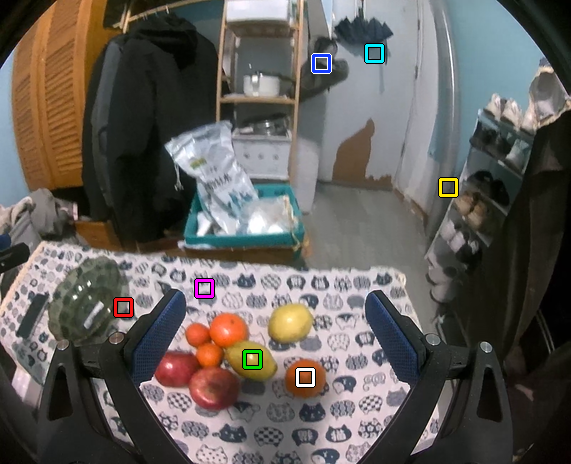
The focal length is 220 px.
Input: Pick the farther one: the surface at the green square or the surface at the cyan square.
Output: the surface at the cyan square
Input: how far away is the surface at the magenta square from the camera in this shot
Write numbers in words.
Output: four hundred thirty-four millimetres
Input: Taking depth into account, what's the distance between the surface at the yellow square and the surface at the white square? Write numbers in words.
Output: one thousand three hundred eighty-eight millimetres
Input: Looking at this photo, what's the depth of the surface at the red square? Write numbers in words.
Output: three hundred fifty-three millimetres
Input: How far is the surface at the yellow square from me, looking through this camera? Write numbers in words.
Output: one thousand forty-eight millimetres
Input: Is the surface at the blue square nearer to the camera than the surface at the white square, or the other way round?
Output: the surface at the white square
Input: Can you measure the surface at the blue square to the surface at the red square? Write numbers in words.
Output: nine hundred forty-nine millimetres
